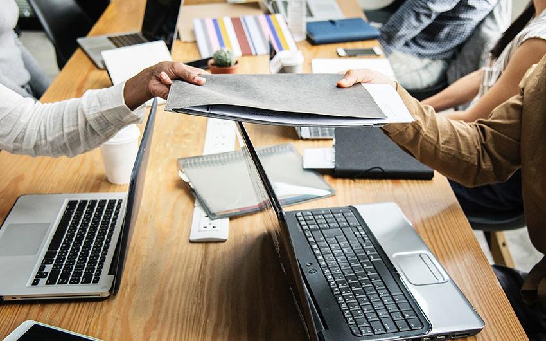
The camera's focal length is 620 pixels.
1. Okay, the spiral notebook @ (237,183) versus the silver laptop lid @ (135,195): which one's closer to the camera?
the silver laptop lid
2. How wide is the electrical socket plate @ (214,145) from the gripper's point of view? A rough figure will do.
6 centimetres
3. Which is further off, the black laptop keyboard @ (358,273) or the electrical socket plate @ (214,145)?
the electrical socket plate
